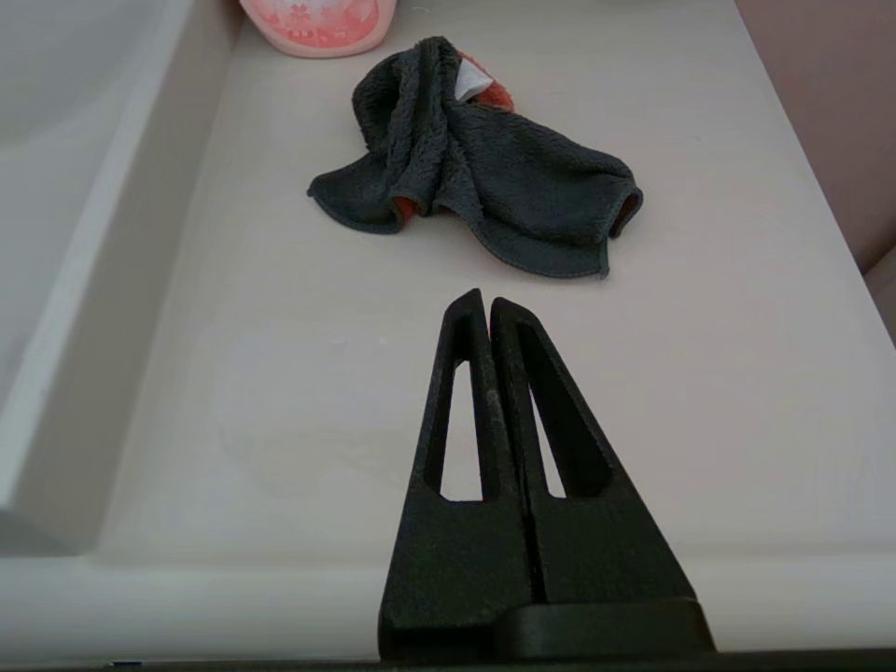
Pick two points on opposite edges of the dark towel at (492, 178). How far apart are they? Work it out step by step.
Physical size ≈ 16.6 cm
Endpoints: (355, 113), (613, 237)
Size in pixels = √((613 − 355)² + (237 − 113)²) = 286 px
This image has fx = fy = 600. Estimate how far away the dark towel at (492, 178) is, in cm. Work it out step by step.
Distance from the camera = focal length × physical size ÷ size in pixels = 600 × 16.6 ÷ 286 = 34.8 cm
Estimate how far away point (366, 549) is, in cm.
25.0
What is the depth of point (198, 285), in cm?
32.0
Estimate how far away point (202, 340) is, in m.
0.303
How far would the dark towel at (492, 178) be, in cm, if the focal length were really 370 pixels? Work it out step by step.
Distance from the camera = focal length × physical size ÷ size in pixels = 370 × 16.6 ÷ 286 = 21.5 cm
